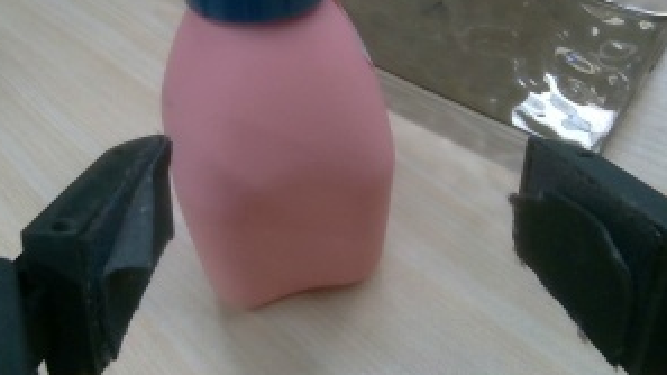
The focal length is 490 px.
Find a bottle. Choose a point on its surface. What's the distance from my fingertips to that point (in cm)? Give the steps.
Where the fingertips would meet: pixel (336, 158), depth ~ 11.2 cm
Bottle: pixel (277, 126), depth ~ 12.5 cm
Forward = object depth - fingertip depth = 12.5 - 11.2 = 1.3 cm
Right of the fingertips ~ -1.4 cm
Down from the fingertips ~ -0.7 cm
Total distance = sqrt(forward**2 + right**2 + down**2) = sqrt(1.3**2 + (-1.4)**2 + (-0.7)**2) = 2.0 cm
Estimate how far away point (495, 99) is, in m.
0.237
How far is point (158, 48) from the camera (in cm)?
31.1
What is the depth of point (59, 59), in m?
0.309
